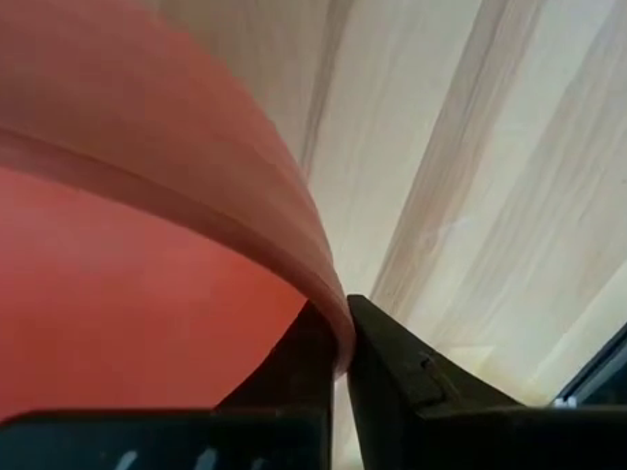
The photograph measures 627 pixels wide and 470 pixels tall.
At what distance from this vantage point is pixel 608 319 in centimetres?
27.0

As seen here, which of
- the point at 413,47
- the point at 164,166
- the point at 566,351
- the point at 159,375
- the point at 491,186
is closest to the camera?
the point at 164,166

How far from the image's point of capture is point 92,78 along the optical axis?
6.3 cm

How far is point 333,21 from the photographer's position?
12.7cm

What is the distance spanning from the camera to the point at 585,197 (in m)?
0.196

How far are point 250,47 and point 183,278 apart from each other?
83 mm

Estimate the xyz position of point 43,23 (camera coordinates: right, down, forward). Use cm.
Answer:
(-4.1, -3.2, 6.5)

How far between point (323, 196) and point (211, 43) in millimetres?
65

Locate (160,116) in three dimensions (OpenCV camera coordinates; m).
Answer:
(-0.024, -0.018, 0.067)

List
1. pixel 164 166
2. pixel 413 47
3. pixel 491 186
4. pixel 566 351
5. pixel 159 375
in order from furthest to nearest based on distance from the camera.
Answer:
1. pixel 566 351
2. pixel 491 186
3. pixel 159 375
4. pixel 413 47
5. pixel 164 166

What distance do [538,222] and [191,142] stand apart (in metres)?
0.178

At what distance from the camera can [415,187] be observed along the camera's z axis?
172 mm

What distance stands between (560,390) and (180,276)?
0.294m

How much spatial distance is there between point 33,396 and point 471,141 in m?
0.183

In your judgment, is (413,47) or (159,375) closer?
(413,47)

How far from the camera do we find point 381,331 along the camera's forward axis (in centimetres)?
8.1

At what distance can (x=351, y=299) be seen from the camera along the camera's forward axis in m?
0.099

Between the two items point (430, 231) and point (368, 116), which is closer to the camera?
point (368, 116)

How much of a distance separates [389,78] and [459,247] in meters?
0.090

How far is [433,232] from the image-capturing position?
7.45 inches

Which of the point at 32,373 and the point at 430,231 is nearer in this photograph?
the point at 32,373

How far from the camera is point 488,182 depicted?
178mm

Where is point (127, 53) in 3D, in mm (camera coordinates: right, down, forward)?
(-31, -30, 72)
